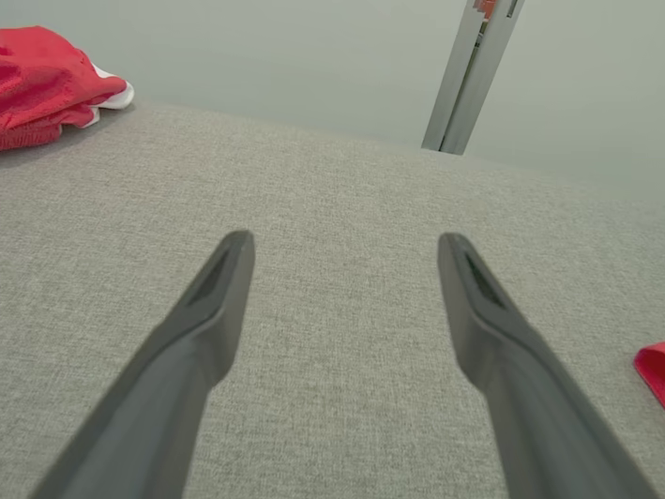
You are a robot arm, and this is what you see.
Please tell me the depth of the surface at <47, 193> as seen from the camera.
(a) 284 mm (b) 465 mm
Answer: (a) 284 mm
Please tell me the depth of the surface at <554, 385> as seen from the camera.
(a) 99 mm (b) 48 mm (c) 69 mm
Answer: (c) 69 mm
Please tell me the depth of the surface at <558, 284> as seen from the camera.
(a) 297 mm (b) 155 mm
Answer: (a) 297 mm
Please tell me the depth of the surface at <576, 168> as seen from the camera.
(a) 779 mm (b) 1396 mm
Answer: (a) 779 mm
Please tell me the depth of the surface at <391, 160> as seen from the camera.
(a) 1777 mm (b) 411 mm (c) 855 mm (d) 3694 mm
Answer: (b) 411 mm
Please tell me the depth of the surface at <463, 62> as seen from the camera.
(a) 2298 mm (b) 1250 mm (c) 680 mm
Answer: (c) 680 mm
